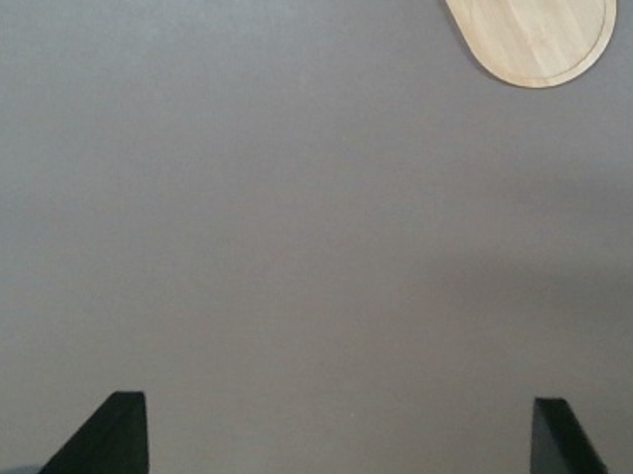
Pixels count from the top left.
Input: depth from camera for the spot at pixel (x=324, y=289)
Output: 64 centimetres
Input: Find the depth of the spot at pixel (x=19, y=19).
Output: 61 centimetres
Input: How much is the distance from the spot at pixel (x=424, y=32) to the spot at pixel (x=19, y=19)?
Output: 37 centimetres
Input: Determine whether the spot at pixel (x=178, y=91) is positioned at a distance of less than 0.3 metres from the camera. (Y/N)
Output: N
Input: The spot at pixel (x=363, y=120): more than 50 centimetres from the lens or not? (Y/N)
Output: Y
